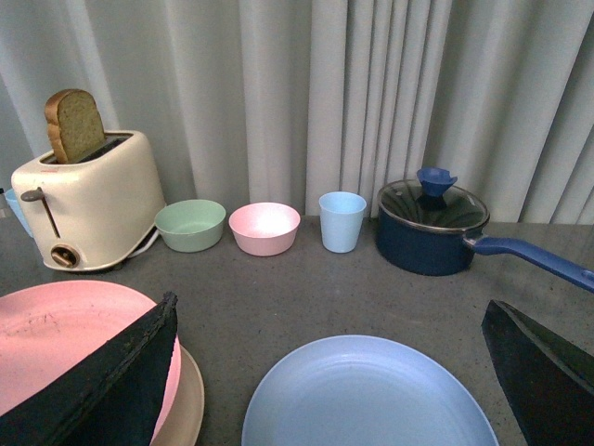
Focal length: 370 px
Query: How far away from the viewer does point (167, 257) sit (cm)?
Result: 58.0 cm
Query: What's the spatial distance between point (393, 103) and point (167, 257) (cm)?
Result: 43.0 cm
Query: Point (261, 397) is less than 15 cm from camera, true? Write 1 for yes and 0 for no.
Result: 0
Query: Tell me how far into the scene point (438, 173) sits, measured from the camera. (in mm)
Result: 559 mm
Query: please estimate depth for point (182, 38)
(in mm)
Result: 545 mm
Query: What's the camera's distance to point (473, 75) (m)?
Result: 0.561 m
